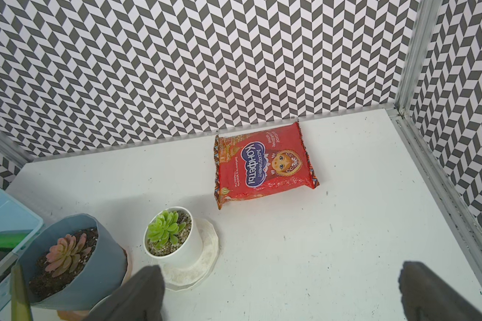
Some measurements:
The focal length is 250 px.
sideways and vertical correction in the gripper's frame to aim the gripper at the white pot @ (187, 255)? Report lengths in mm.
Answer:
left by 135 mm, then down by 304 mm
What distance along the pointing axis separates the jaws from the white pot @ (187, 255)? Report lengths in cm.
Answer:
24.3 cm
